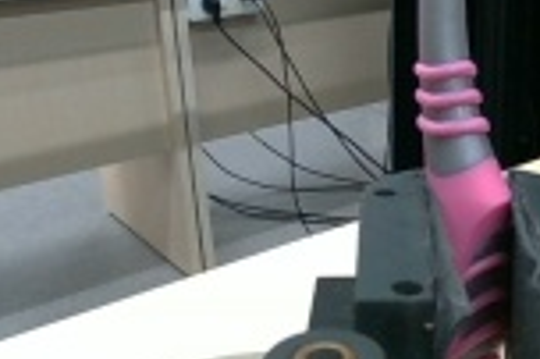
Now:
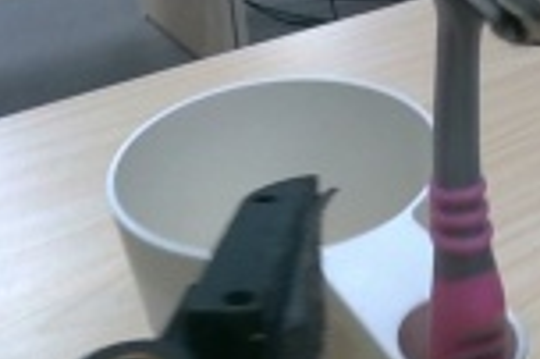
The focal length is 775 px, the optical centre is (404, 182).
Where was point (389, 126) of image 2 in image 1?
out of view
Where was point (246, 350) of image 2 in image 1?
on the gripper
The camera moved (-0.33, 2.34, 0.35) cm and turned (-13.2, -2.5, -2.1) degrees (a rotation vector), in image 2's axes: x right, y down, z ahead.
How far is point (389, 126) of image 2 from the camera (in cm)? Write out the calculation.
Match in image 1: out of view, so can't triangulate
Estimated depth ≈ 19.8 cm
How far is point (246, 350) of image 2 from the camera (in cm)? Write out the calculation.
Match in image 1: it moves with the camera, so can't triangulate
Estimated depth ≈ 7.3 cm
